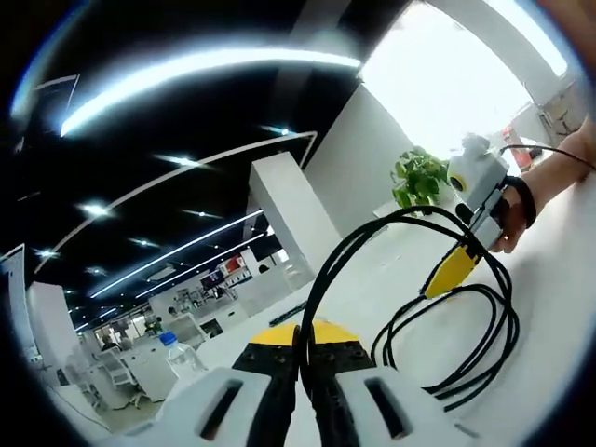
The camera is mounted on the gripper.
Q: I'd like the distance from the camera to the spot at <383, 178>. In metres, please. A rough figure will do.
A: That's 2.75 m.
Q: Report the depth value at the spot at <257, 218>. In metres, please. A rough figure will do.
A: That's 5.06 m.
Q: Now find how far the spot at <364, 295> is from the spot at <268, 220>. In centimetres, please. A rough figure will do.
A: The distance is about 309 cm.
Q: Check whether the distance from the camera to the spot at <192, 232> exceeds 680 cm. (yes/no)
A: No.
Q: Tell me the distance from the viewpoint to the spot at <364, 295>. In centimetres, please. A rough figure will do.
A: The depth is 41 cm.
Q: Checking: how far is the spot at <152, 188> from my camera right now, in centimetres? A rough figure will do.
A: The depth is 242 cm.
